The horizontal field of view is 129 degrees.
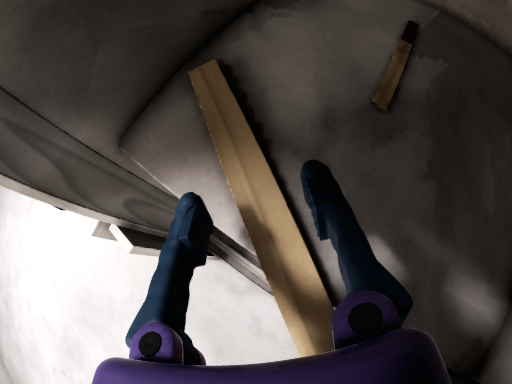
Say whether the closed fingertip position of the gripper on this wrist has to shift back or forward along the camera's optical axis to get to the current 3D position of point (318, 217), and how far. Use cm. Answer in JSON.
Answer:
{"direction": "back", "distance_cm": 3.8}

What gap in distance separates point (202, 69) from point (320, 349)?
0.922 ft

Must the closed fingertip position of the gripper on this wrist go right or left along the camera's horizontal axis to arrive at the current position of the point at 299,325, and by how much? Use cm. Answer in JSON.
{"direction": "right", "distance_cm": 3.0}

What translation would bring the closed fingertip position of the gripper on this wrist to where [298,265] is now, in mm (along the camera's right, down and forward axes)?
(30, 45, 10)

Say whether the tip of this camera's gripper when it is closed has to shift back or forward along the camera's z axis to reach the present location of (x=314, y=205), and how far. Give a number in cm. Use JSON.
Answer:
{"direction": "back", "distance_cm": 3.9}

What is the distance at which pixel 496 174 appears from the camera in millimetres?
135

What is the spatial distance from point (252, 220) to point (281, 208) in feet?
0.073

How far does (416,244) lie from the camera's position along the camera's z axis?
14.1 centimetres

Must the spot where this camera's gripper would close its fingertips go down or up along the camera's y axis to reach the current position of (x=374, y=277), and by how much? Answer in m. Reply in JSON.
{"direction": "down", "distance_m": 0.022}

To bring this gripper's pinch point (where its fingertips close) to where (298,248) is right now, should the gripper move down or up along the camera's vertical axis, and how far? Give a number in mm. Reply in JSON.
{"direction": "down", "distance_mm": 34}

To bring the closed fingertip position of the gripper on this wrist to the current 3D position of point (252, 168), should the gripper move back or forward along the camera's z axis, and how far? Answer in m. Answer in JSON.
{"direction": "forward", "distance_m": 0.038}

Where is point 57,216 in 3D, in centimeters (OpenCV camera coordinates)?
(-100.2, 12.4, 83.7)

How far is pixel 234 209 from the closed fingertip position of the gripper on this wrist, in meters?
0.048

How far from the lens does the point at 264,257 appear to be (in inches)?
5.97

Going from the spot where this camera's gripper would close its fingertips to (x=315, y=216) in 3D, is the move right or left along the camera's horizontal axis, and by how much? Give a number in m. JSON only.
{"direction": "right", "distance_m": 0.028}

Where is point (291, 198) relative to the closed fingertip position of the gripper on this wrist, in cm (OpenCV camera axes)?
(2.8, 0.1, 3.7)

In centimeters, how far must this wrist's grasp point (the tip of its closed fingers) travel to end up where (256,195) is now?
3.1

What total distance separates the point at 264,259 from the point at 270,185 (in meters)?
0.053

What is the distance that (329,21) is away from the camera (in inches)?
9.09

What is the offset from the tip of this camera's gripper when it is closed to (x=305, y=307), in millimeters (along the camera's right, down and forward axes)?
(34, 73, 0)
